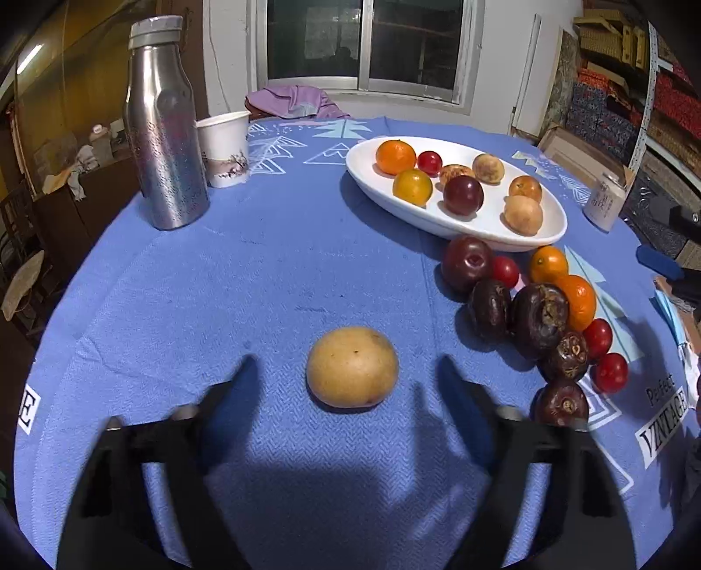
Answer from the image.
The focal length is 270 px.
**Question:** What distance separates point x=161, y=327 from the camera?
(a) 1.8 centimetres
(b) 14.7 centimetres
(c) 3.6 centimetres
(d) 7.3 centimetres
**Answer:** b

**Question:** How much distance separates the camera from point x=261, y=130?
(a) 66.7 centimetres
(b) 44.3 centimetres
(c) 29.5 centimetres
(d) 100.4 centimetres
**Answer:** b

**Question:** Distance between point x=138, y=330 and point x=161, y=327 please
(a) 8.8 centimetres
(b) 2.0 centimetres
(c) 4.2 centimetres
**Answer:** b

